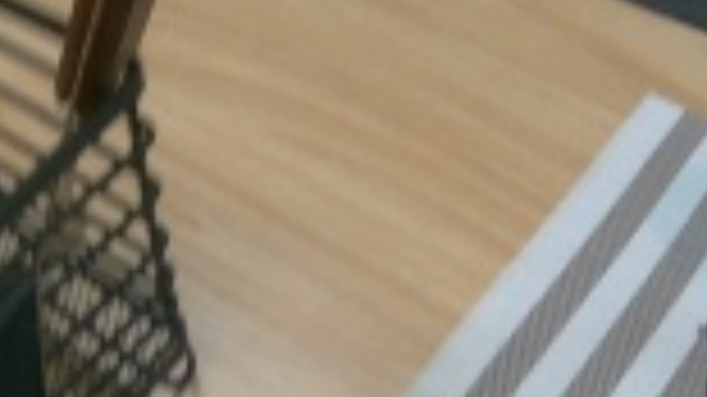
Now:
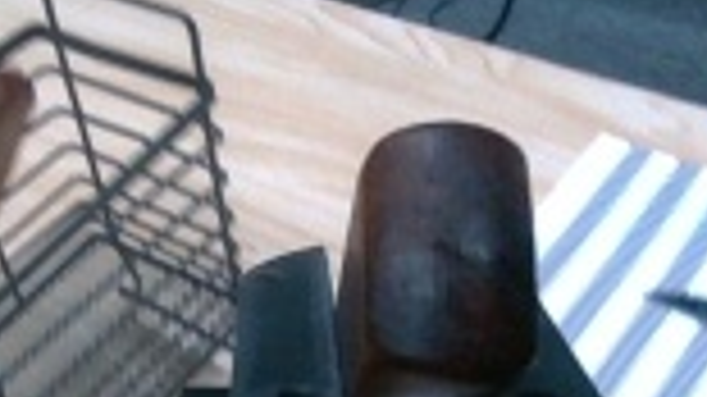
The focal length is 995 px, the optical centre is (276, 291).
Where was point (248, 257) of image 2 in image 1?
[188, 238]
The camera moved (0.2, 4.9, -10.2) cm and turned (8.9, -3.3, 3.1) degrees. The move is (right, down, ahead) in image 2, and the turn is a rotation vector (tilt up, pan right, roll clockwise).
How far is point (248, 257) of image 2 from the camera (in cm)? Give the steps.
In image 1: (188, 238)
Lens distortion: small
Without the rotation = (188, 238) rotated by (-8.9, 3.3, -3.1) degrees = (247, 396)
Shift in y = 396 − 257 = 139 px
Pixels from centre = 396 − 291 = 105 px
Depth = (focal length × move down − pixels from centre × move ahead) ÷ shift = (995 × 4.9 − 105 × (-10.2)) ÷ 139 = (4875.5 − (-1071)) ÷ 139 = 5946.5 ÷ 139 = 42.8 cm
